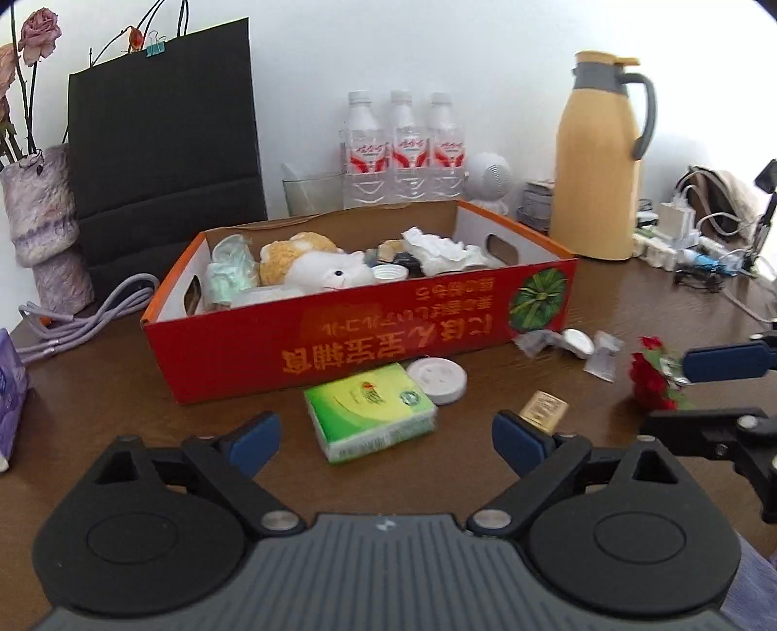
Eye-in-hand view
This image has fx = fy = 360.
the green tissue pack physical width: 6.7 centimetres.
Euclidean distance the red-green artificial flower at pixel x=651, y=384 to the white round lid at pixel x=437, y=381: 14.4 centimetres.
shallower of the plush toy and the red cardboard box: The red cardboard box.
